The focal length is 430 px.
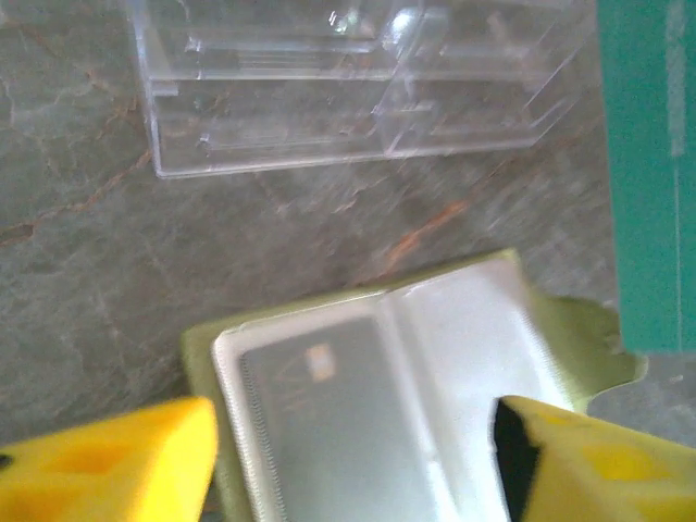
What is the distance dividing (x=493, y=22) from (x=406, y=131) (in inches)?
3.09

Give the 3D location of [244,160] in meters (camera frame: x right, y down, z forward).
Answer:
(-0.039, -0.041, 0.171)

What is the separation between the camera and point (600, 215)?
24.2 cm

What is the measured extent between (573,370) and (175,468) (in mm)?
179

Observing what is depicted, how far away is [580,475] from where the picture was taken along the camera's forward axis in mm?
60

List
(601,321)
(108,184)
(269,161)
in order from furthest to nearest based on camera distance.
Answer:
(601,321)
(269,161)
(108,184)

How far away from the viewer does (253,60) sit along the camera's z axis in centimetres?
17.8

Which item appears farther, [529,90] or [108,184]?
[529,90]

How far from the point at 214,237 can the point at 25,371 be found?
0.071 metres

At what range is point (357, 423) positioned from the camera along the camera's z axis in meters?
0.149

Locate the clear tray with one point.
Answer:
[273,131]

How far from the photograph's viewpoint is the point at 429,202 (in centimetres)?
19.9

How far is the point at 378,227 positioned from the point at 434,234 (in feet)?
0.092

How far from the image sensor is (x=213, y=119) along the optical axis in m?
0.171

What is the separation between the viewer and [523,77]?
0.226 metres

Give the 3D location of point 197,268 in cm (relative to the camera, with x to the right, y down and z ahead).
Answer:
(-5.2, 0.2, 15.3)

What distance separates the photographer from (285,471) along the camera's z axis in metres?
0.138
